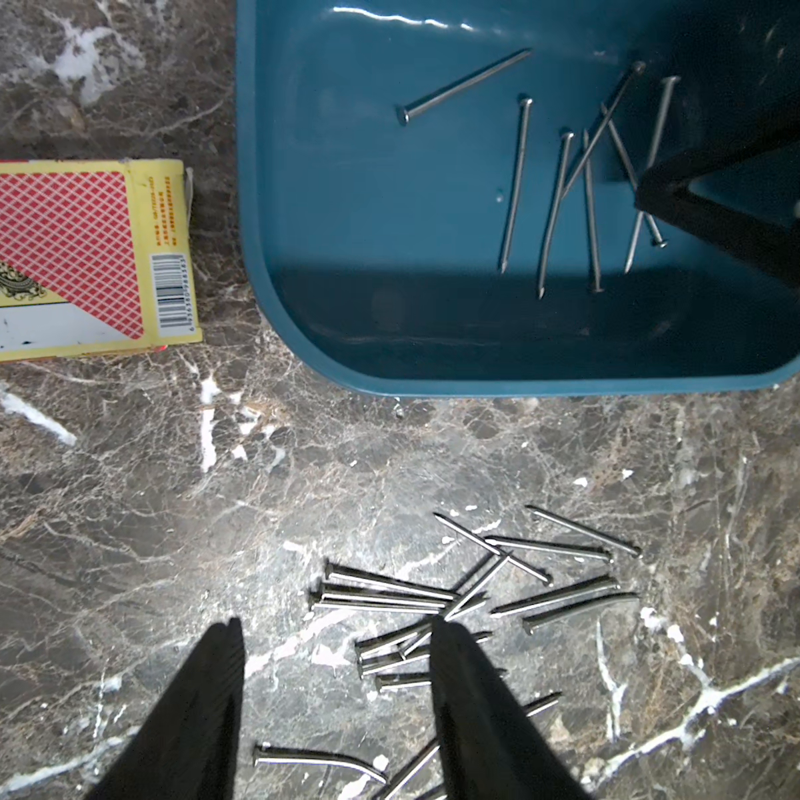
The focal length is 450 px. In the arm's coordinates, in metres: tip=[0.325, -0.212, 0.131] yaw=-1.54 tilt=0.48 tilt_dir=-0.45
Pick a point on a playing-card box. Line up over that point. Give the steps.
Playing-card box: pixel (17, 257)
Spot straight below the gripper: (281, 494)
Error right in the image: about -0.095 m
Error up in the image: about 0.091 m
Image right, in the arm's axes = (cos(yaw), sin(yaw)) = (cos(-1.54), sin(-1.54)) = (0.031, -1.000)
Image up, in the arm's axes = (-sin(yaw), cos(yaw)) = (1.000, 0.031)
Move = error right * image right + error up * image up = -0.095 * (0.031, -1.000) + 0.091 * (1.000, 0.031) = (0.088, 0.098) m
New position = tip + move = (0.325, -0.212) + (0.088, 0.098) = (0.413, -0.114) m
Length of the move = sqrt(0.088^2 + 0.098^2) = 0.132 m
Already lined up (within 0.02 m)? 0.132 >= 0.02, so no
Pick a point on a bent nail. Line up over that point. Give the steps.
Bent nail: pixel (313, 757)
Spot straight below the gripper: (281, 494)
Error right in the image: about 0.015 m
Error up in the image: about -0.125 m
Image right, in the arm's axes = (cos(yaw), sin(yaw)) = (cos(-1.54), sin(-1.54)) = (0.031, -1.000)
Image up, in the arm's axes = (-sin(yaw), cos(yaw)) = (1.000, 0.031)
Move = error right * image right + error up * image up = 0.015 * (0.031, -1.000) + (-0.125) * (1.000, 0.031) = (-0.125, -0.019) m
New position = tip + move = (0.325, -0.212) + (-0.125, -0.019) = (0.200, -0.231) m
Length of the move = sqrt((-0.125)^2 + (-0.019)^2) = 0.126 m
Already lined up (within 0.02 m)? 0.126 >= 0.02, so no
